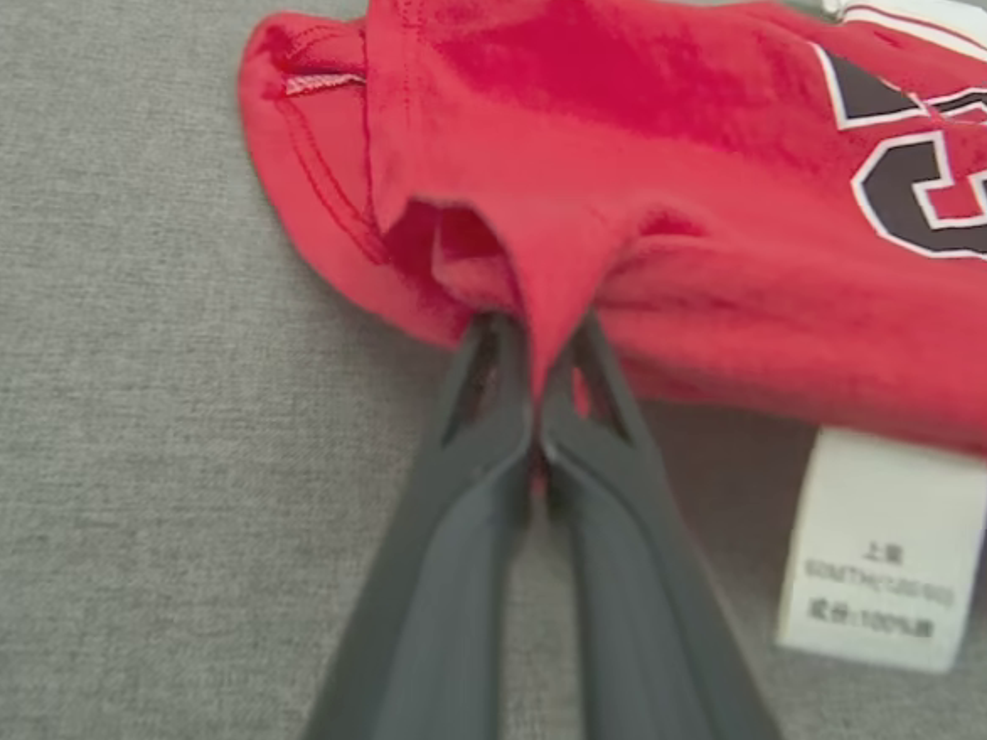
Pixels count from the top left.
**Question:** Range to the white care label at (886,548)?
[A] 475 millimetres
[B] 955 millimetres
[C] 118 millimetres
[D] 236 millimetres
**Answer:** [C] 118 millimetres

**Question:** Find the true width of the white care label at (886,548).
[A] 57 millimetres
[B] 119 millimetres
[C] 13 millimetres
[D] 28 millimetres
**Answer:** [D] 28 millimetres

